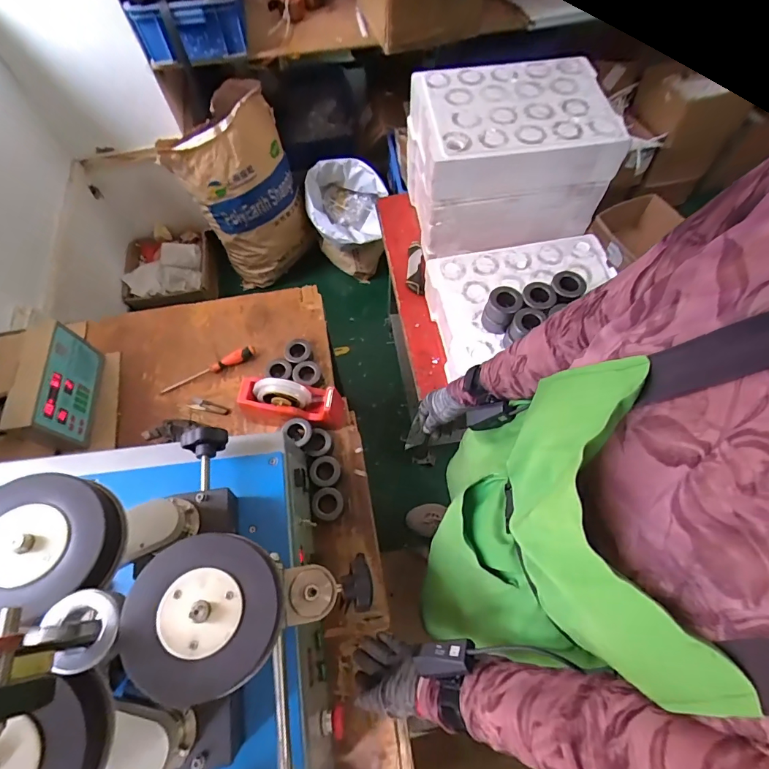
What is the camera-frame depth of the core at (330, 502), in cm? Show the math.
Edges: (327, 487), (328, 522)
Physical size across the view ≈ 6.9 cm
Apparent size = √((328 - 327)² + (522 - 487)²) = 35 px
Focal length ≈ 420 px
Depth = focal length × physical size / apparent size = 420 × 6.9 / 35 = 82.8 cm
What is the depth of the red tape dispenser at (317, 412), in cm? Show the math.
Edges: (237, 396), (346, 409)
Physical size across the view ≈ 22.4 cm
Apparent size = √((346 - 237)² + (409 - 396)²) = 110 px
Depth = focal length × physical size / apparent size = 420 × 22.4 / 110 = 85.5 cm
